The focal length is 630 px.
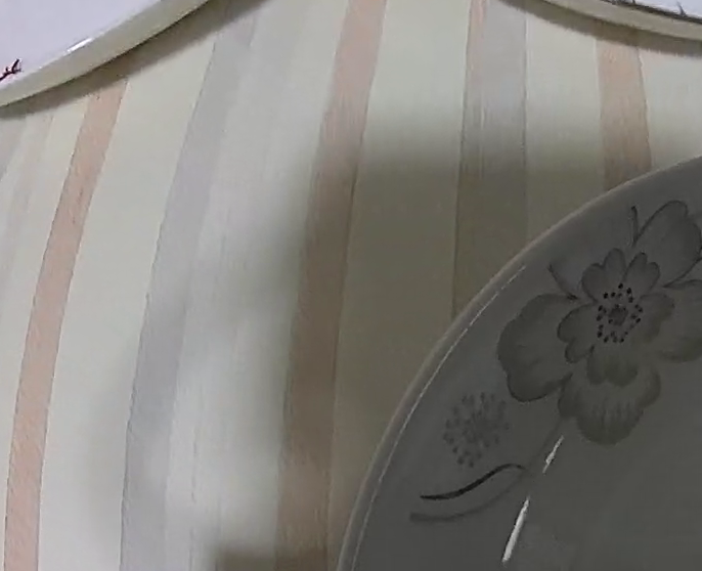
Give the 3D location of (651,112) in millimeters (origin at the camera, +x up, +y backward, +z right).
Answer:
(66, -201, 101)

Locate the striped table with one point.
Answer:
(91, 352)

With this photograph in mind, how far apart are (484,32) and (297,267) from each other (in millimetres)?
113

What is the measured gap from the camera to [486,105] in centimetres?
20.7

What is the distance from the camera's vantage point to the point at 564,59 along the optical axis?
212 mm

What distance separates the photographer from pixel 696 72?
20.7 centimetres

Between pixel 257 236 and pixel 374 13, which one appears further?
pixel 374 13

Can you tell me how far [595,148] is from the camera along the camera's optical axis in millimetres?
196

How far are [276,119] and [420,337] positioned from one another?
94 mm

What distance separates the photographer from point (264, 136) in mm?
212

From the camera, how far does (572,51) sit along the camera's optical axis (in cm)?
21.4

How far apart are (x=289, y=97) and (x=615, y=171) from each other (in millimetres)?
114

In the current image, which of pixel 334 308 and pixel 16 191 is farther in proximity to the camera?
pixel 16 191

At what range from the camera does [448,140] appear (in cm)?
20.2

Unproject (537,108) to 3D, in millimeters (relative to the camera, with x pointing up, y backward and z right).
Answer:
(63, -204, 60)

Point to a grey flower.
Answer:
(616, 319)

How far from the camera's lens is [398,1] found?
9.09 inches

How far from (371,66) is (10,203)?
14.5 cm
